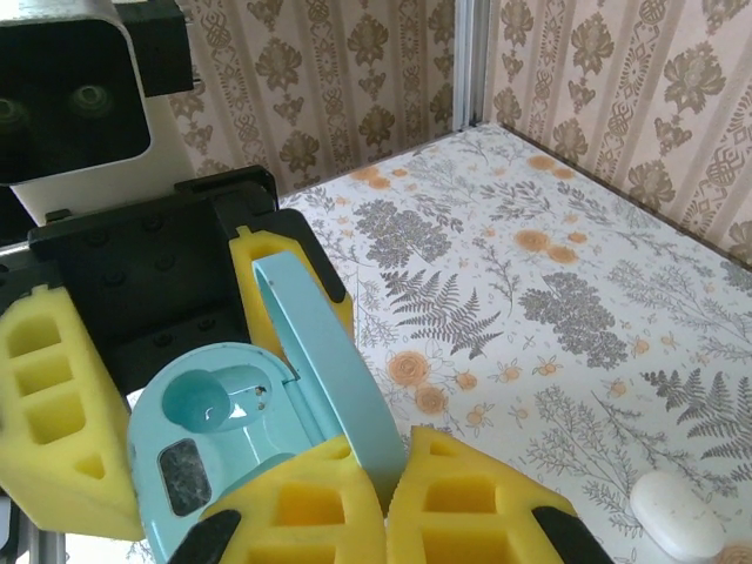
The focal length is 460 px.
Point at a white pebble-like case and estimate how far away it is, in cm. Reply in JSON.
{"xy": [676, 517], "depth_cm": 31.5}
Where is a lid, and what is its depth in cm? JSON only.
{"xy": [336, 363], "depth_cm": 7.6}
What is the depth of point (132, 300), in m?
0.15
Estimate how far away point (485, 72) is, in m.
0.79
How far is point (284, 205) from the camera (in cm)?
67.0
